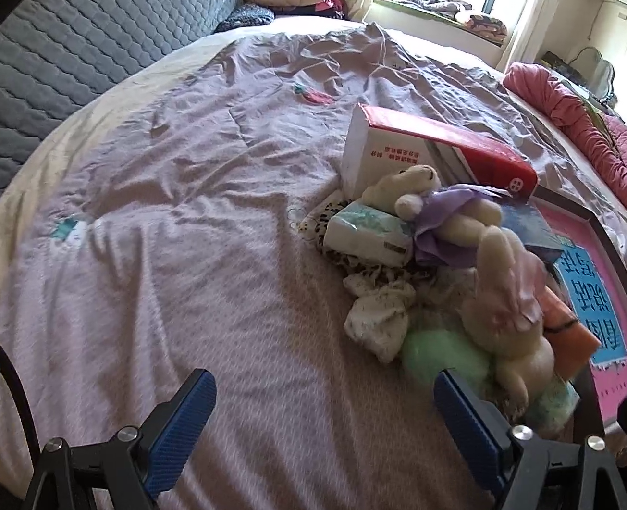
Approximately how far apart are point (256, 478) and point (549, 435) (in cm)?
18.7

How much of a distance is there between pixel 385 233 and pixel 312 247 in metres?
0.059

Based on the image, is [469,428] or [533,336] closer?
[469,428]

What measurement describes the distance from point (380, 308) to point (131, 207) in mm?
222

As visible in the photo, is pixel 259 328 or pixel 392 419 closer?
pixel 392 419

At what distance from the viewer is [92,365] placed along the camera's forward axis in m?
0.139

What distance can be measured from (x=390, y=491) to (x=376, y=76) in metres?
0.624

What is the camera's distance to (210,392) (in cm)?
10.5

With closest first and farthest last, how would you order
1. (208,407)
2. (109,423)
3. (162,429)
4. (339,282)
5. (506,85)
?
(162,429) < (208,407) < (109,423) < (339,282) < (506,85)

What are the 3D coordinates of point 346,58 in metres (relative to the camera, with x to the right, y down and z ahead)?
(0.062, -0.414, 0.518)

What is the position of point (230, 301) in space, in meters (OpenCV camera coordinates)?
(-0.051, 0.028, 0.176)

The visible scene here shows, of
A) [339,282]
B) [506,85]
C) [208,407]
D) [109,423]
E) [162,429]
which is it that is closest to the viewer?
[162,429]

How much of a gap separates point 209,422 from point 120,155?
0.931ft

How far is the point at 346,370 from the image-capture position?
0.158 meters

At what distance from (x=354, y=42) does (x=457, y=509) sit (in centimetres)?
77.1

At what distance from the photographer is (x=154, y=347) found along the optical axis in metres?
0.150

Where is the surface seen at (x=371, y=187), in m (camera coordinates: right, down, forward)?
(0.042, -0.051, 0.212)

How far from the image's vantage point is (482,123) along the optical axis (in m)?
0.463

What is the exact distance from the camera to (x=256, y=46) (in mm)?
496

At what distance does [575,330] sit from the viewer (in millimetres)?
126

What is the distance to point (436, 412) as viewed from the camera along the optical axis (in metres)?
0.145

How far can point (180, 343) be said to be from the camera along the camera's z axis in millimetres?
155

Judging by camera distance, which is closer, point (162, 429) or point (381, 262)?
point (162, 429)
